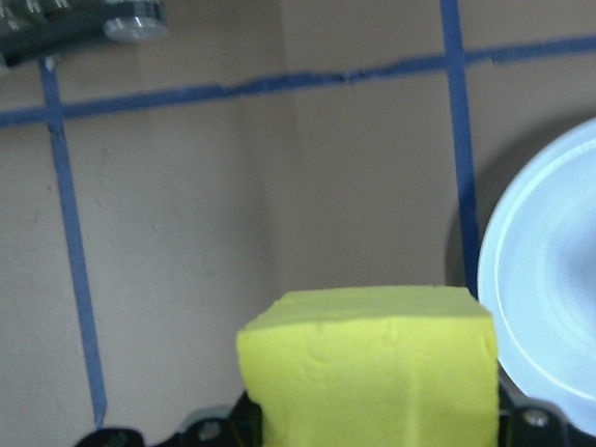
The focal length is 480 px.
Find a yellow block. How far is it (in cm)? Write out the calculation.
Pixel: (368, 369)
Opposite edges: (239, 366), (497, 366)
Size in pixels = 497 - 239 = 258 px
True size ≈ 6.6 cm
Distance = focal length * true size / size in pixels = 480 * 6.6 / 258 = 12.3 cm
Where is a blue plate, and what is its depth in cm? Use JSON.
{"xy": [579, 281], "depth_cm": 27.2}
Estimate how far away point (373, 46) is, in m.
0.273
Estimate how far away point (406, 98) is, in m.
0.274
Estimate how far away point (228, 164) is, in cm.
28.7
